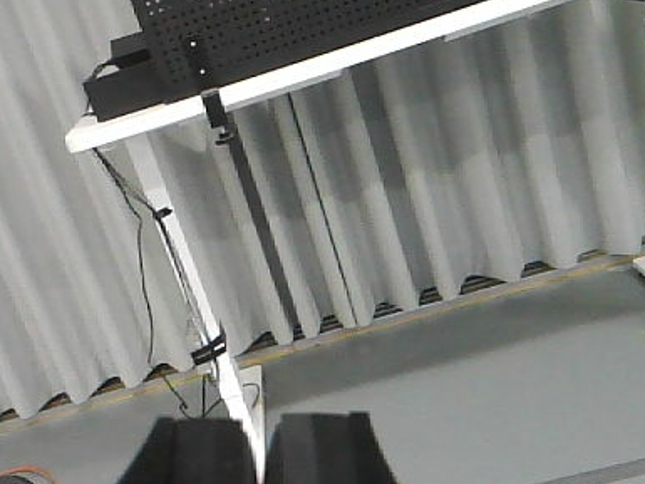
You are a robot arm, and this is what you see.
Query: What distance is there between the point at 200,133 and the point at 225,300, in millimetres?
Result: 463 mm
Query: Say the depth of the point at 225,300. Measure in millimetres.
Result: 2221 mm
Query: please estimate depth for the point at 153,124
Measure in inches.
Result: 52.3 in
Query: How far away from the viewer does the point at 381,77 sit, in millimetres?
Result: 2023 mm
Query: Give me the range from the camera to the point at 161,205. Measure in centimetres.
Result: 162.8 cm
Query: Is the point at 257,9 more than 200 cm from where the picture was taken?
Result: no
